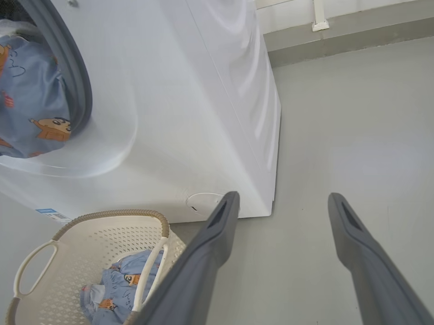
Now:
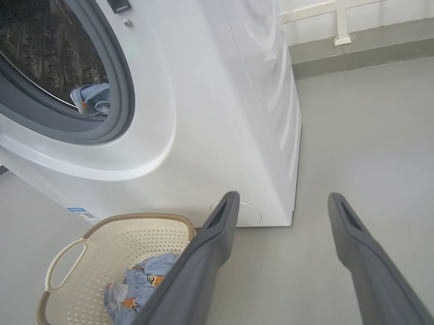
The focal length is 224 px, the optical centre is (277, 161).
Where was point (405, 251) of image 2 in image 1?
[383, 235]
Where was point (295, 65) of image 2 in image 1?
[271, 53]
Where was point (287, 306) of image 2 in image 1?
[268, 296]
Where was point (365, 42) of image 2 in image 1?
[343, 26]
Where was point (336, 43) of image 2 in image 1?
[314, 28]
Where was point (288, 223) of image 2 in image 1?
[268, 213]
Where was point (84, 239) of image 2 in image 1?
[54, 240]
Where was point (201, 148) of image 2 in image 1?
[167, 139]
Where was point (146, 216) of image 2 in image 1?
[118, 214]
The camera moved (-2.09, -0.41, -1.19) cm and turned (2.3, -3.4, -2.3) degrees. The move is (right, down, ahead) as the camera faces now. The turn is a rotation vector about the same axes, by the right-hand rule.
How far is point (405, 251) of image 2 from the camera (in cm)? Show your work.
In image 1: (383, 235)
Lens distortion: small
Without the rotation = (383, 235) rotated by (-2.3, 3.4, 2.3) degrees = (398, 252)
Shift in x = 398 - 405 = -7 px, too small to triangulate
Estimated depth ≈ 40.8 cm
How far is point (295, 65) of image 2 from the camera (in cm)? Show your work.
In image 1: (271, 53)
Lens distortion: small
Without the rotation = (271, 53) rotated by (-2.3, 3.4, 2.3) degrees = (288, 64)
Shift in x = 288 - 295 = -7 px, too small to triangulate
Estimated depth ≈ 94.2 cm
